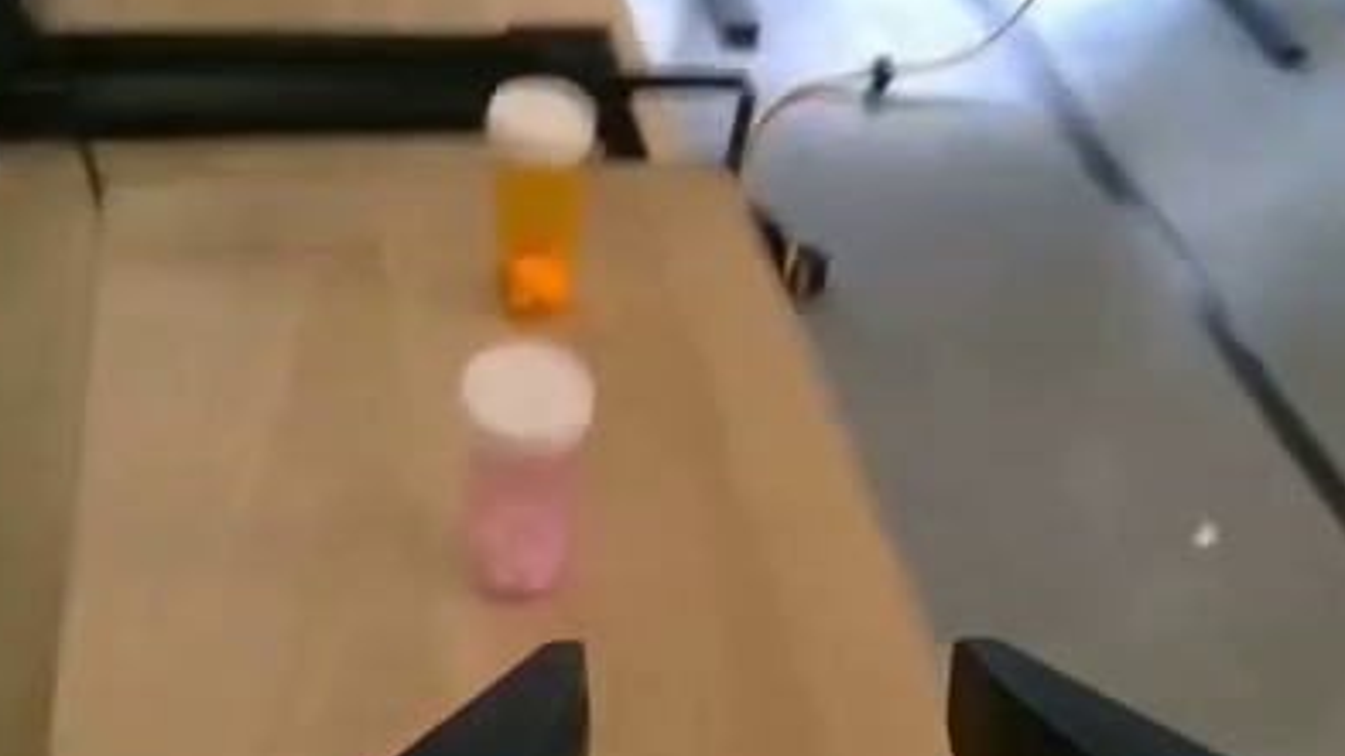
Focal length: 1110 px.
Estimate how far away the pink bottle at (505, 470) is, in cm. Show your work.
True span ≈ 2.1 cm
Endpoints: (470, 470), (569, 470)
Span in pixels = 569 - 470 = 99 px
Distance = focal length × true span / span in pixels = 1110 × 2.1 / 99 = 23.5 cm
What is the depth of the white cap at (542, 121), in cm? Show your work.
True span ≈ 2.6 cm
Endpoints: (487, 121), (593, 121)
Span in pixels = 593 - 487 = 106 px
Distance = focal length × true span / span in pixels = 1110 × 2.6 / 106 = 27.2 cm
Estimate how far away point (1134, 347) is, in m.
1.914
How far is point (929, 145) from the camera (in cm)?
220.9
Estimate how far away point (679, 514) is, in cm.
28.3
